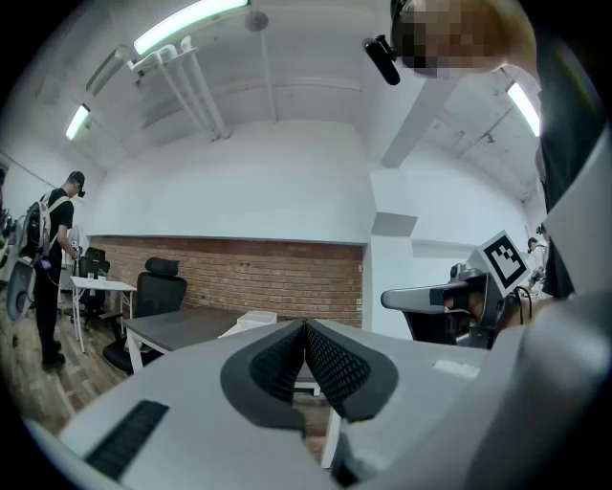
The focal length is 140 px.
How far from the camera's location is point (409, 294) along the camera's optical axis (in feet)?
0.456

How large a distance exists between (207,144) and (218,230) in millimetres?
1422

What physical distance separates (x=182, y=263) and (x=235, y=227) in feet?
2.661

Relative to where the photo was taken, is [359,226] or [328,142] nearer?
[359,226]

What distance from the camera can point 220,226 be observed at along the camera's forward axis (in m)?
1.266

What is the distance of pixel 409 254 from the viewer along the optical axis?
1.144m

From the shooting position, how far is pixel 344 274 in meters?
1.313

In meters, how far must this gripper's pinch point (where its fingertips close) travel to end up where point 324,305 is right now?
1.248

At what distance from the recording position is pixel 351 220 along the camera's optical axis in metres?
1.291

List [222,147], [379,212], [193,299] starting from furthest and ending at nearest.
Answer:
[222,147], [193,299], [379,212]

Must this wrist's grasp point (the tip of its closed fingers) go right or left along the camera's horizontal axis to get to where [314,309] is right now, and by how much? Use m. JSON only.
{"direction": "right", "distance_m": 0.074}

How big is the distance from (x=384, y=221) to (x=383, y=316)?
0.782 m

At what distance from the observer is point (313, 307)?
1241 mm

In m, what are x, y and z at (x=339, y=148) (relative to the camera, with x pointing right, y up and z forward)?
(0.416, 1.159, 1.504)

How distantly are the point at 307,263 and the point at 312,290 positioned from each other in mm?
250

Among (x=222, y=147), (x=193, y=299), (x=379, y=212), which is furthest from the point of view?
(x=222, y=147)

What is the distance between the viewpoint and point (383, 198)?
3.593ft

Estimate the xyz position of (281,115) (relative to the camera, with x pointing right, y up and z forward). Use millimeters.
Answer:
(-321, 1799, 1570)

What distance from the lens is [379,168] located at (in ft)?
3.871

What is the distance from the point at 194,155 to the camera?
149.6cm

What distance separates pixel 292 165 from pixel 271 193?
0.417 meters

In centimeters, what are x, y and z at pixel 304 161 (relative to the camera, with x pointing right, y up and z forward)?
(-0.5, 92.6, 144.1)

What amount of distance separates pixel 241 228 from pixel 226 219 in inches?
7.77

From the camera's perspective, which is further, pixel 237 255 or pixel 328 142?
pixel 328 142

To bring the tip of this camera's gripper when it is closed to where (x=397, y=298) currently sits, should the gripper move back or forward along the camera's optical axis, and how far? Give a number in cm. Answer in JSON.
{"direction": "forward", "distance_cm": 3.5}

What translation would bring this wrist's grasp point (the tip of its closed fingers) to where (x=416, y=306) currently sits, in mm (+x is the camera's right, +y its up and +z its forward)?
(117, -15, 22)

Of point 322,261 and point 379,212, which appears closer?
point 379,212
